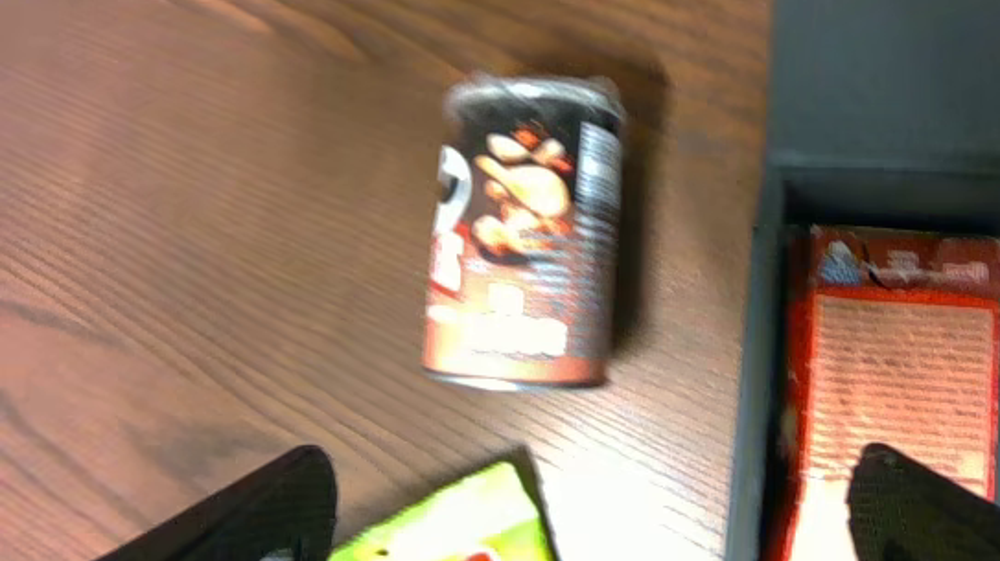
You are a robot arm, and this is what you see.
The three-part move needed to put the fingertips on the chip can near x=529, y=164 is 2 cm to the left, 2 cm up and 12 cm forward.
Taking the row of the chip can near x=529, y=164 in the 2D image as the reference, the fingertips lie below it.
